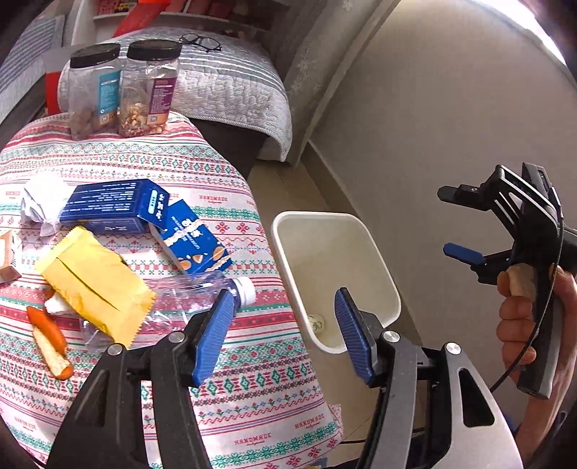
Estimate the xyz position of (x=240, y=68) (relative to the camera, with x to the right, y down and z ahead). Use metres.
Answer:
(-0.093, -0.361, 0.365)

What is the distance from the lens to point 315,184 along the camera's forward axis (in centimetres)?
91.5

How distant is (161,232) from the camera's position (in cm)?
22.5

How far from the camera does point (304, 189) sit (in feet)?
2.84

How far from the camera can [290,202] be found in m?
0.78

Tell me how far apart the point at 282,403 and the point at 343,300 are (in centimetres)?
18.0

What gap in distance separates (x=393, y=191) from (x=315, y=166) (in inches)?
14.80

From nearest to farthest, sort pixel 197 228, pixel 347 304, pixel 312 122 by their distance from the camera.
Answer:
1. pixel 347 304
2. pixel 197 228
3. pixel 312 122

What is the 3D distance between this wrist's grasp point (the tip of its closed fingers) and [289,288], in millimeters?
158

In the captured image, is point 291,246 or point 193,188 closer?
point 193,188

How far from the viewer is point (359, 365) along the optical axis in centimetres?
7.2

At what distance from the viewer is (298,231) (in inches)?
15.51

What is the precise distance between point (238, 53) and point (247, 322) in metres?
0.60

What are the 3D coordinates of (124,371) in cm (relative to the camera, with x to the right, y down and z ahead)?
(-5.4, 4.5, 5.1)

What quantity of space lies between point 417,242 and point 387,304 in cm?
33.2

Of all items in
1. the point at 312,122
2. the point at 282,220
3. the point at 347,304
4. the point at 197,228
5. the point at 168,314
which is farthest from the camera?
the point at 312,122

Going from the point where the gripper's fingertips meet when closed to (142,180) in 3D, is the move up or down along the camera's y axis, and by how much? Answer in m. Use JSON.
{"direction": "up", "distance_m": 0.100}

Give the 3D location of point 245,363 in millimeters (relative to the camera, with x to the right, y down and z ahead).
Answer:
(-41, 132, 206)

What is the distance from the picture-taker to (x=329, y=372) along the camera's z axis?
1.631ft

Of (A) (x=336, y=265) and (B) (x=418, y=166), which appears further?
(B) (x=418, y=166)

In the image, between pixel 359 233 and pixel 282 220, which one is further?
pixel 359 233

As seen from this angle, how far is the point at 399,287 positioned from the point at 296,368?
0.58 metres

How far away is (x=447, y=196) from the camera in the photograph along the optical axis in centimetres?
16.1

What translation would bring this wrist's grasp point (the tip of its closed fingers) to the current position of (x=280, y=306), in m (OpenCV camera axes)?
(-0.004, 0.047, 0.129)

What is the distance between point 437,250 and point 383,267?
30.8 centimetres

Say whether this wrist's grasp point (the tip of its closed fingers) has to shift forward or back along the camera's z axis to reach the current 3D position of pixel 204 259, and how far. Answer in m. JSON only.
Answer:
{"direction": "forward", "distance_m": 0.100}

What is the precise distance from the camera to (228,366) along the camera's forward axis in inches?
7.77
